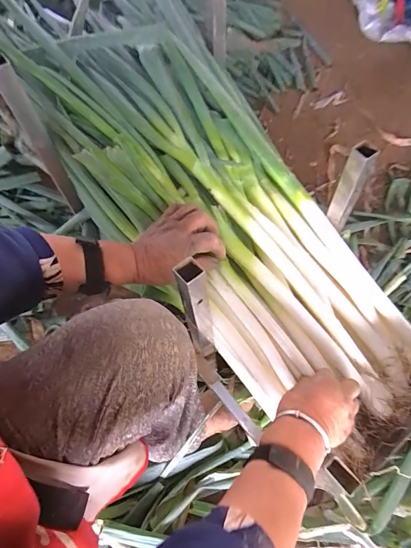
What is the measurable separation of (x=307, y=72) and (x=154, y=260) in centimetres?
103.5

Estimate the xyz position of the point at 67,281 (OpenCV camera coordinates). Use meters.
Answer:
(-0.157, 0.016, 0.426)

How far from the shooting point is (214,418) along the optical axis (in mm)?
631

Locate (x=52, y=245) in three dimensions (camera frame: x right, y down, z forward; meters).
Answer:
(-0.170, -0.025, 0.429)

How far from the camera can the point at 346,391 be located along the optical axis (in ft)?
1.219

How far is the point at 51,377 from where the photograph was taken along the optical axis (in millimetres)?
318

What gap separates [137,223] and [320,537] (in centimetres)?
63.7

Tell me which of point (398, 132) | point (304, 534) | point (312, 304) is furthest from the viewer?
point (398, 132)

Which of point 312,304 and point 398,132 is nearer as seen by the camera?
point 312,304

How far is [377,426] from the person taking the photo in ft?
1.311

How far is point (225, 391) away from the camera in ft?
1.820

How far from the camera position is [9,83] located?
50.8 centimetres

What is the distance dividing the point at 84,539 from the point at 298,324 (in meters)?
0.360

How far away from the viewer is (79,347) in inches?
12.68

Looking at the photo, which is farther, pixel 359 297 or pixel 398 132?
pixel 398 132

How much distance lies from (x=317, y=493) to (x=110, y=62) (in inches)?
33.65

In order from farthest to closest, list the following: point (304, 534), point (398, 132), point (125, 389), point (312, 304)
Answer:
point (398, 132) → point (304, 534) → point (312, 304) → point (125, 389)

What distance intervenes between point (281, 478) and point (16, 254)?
341 mm

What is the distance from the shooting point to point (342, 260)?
1.756ft

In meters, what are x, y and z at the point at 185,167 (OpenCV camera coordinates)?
(-0.024, -0.148, 0.557)

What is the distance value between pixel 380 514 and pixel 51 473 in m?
0.599

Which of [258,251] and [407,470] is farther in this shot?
[407,470]

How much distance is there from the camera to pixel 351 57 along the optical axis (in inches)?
51.79
